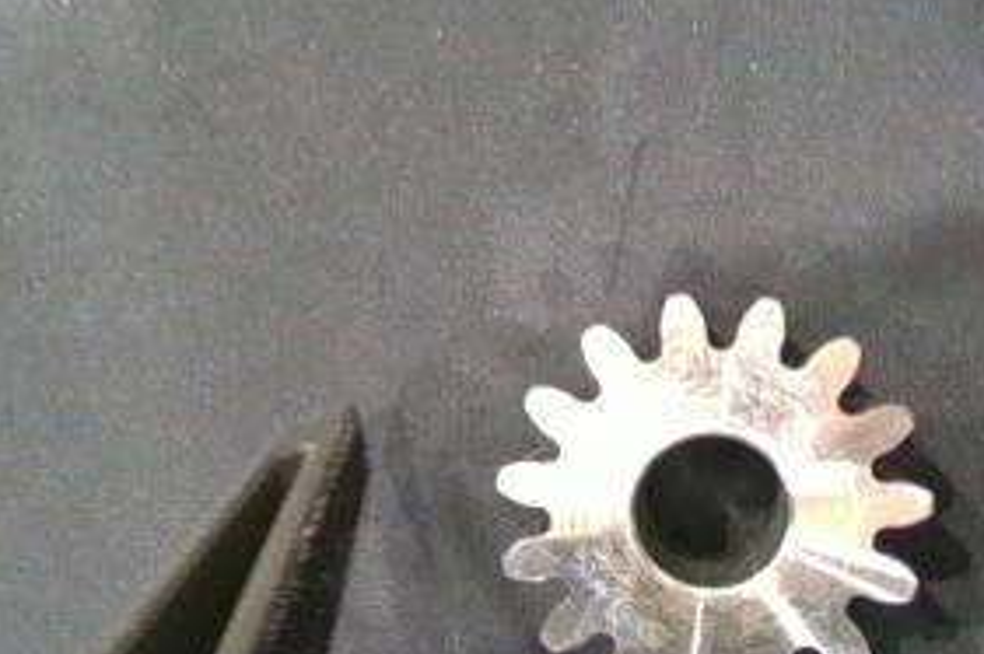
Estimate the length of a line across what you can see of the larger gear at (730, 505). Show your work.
Actual size ≈ 3.6 cm
Edge pixels: (550, 520), (924, 489)
Size in the image = sqrt((924 - 550)^2 + (520 - 489)^2) = 375 px
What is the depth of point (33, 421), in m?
0.139
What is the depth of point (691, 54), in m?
0.129
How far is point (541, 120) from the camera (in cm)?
13.1
